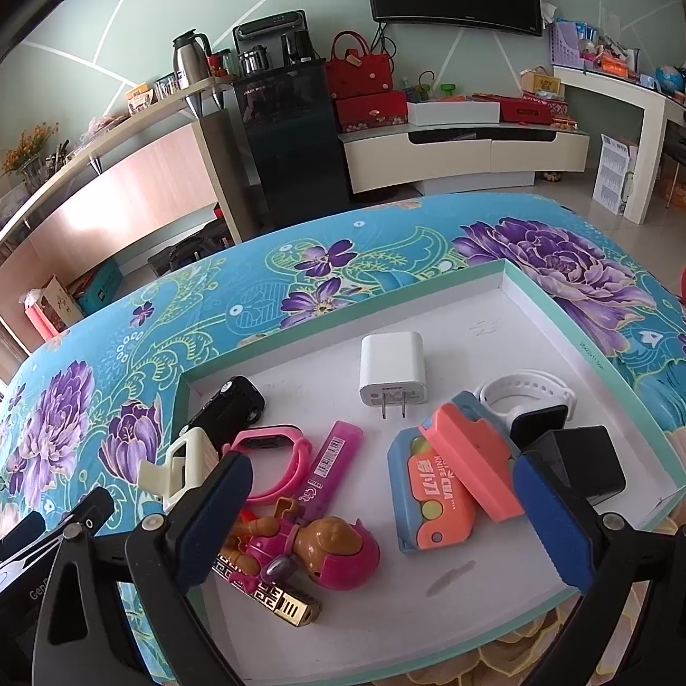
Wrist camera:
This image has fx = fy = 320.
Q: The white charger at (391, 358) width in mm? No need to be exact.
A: My estimate is 41 mm.
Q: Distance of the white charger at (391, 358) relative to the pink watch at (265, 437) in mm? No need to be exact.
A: Roughly 95 mm in a straight line.
